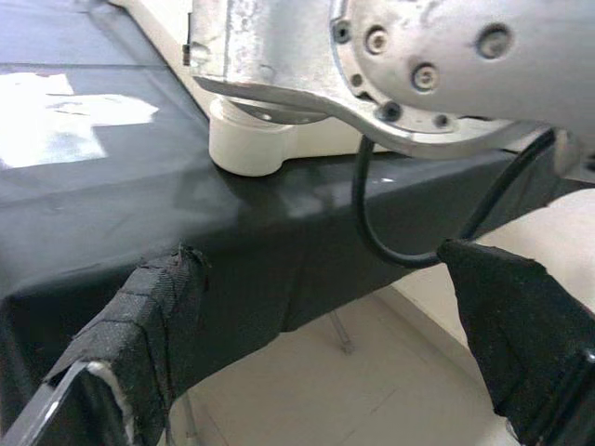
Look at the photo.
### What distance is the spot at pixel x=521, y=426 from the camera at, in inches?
approximately 2.8 in

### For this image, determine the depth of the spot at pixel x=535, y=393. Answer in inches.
approximately 2.7 in

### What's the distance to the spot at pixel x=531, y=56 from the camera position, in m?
approximately 0.085 m

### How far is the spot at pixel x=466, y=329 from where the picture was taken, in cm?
approximately 9.3 cm

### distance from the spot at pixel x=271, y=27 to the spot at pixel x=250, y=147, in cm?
approximately 10.7 cm

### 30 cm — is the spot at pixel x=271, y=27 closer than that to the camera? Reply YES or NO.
YES

